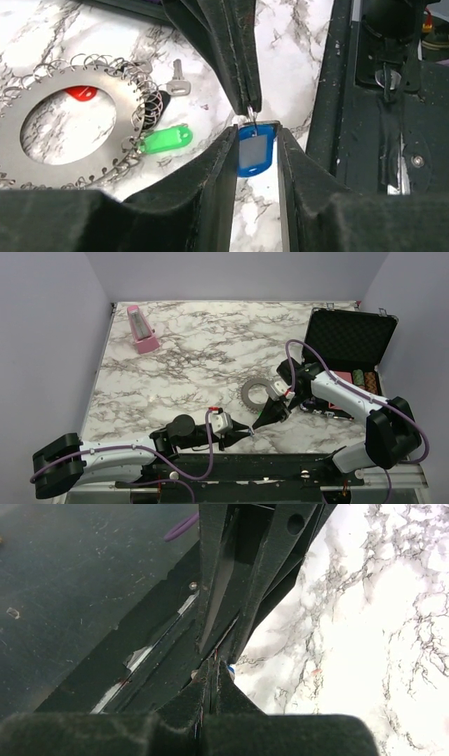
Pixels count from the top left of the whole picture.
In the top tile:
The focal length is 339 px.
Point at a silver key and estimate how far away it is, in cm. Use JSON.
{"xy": [177, 84], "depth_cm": 36.0}
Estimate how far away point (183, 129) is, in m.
0.323
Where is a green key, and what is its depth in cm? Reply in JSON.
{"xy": [166, 140], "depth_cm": 31.4}
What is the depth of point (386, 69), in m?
0.376
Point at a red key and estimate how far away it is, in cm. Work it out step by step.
Pixel: (80, 92)
Edge pixels: (68, 94), (95, 94)
Size in pixels = 95 - 68 = 27 px
True size ≈ 2.8 cm
Depth = focal length * true size / size in pixels = 339 * 2.8 / 27 = 35.2 cm
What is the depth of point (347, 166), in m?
0.315
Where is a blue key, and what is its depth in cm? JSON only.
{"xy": [255, 149], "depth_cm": 16.3}
